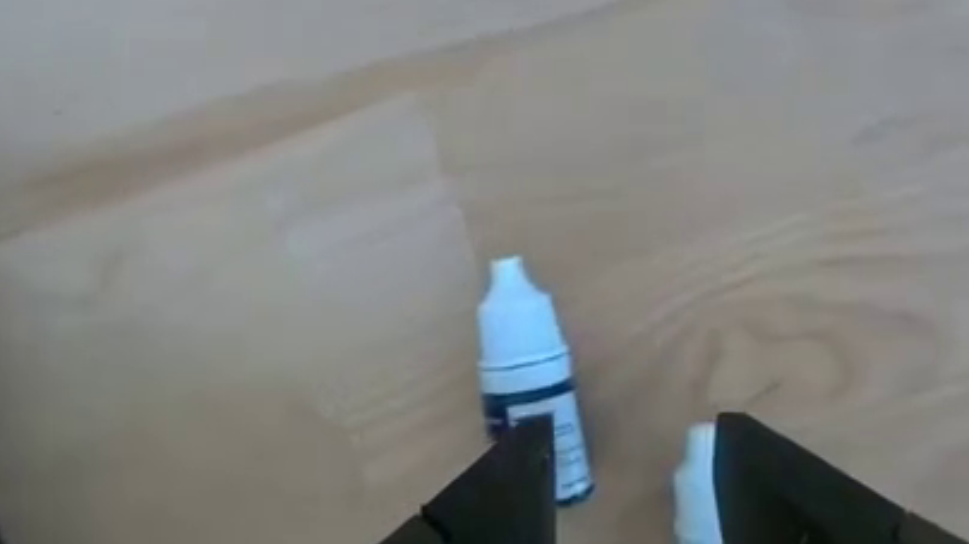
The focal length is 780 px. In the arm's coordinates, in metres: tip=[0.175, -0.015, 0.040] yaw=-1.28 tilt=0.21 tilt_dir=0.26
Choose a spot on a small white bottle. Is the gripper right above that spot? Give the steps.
Small white bottle: at (528, 360)
Spot straight below the gripper: (605, 358)
Offset right in the picture ≈ -0.016 m
Offset up in the picture ≈ 0.002 m
Picture right, in the arm's axes = (cos(yaw), sin(yaw)) = (cos(-1.28), sin(-1.28)) = (0.287, -0.958)
Picture up, in the arm's axes = (-sin(yaw), cos(yaw)) = (0.958, 0.287)
Move = offset right × picture right + offset up × picture up = -0.016 × (0.287, -0.958) + 0.002 × (0.958, 0.287) = (-0.003, 0.016) m
New position = tip + move = (0.175, -0.015) + (-0.003, 0.016) = (0.172, 0.001) m
Length of the move = √((-0.003)² + 0.016²) = 0.016 m
Lined up (within 0.02 m)? 0.016 < 0.02, so yes
